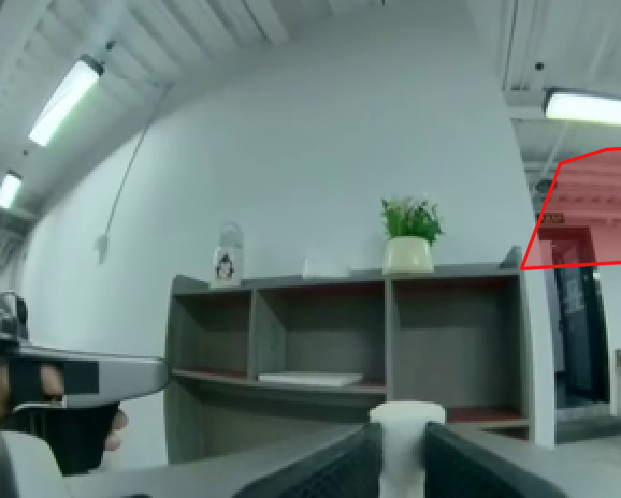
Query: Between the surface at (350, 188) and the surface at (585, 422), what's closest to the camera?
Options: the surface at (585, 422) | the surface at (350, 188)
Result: the surface at (350, 188)
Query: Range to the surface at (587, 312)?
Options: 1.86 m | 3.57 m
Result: 1.86 m
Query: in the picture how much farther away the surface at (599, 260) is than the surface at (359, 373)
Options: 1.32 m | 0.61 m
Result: 1.32 m
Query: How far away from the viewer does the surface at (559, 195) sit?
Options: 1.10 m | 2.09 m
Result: 2.09 m
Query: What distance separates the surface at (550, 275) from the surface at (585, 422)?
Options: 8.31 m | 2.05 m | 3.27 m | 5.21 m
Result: 2.05 m
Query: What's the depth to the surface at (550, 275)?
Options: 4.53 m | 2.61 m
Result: 2.61 m
